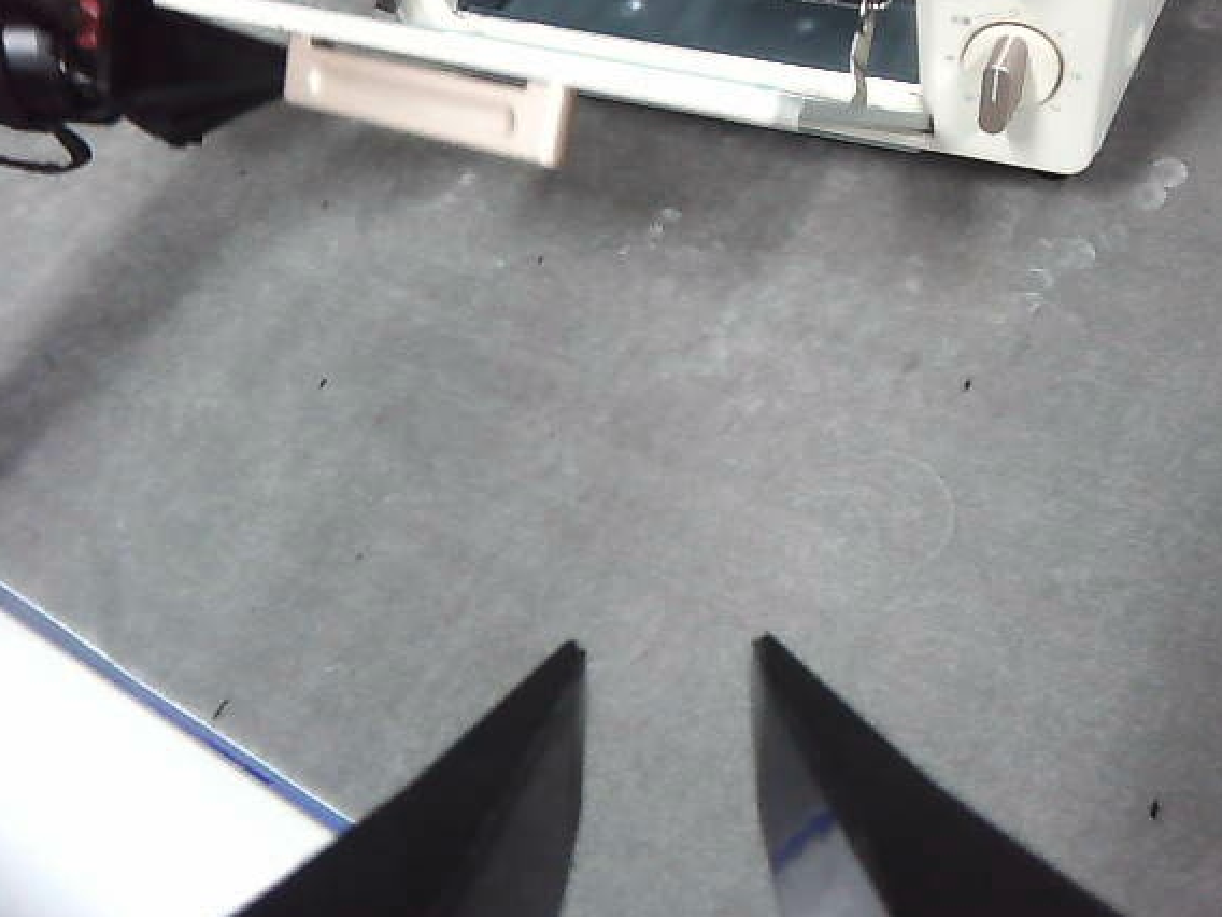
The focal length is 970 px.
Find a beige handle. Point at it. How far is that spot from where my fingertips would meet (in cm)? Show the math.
Where the fingertips would meet: at (672, 671), depth ≈ 12.3 cm
Beige handle: at (510, 119), depth ≈ 38.9 cm
Ahead = object depth - fingertip depth = 38.9 - 12.3 = 26.6 cm
Right of the fingertips ≈ -6.2 cm
Down from the fingertips ≈ -15.7 cm
Distance = √(ahead² + right² + down²) = √(26.6² + (-6.2)² + (-15.7)²) = 31.5 cm
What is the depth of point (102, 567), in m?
0.451
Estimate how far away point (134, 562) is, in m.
0.448
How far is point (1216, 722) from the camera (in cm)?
30.9
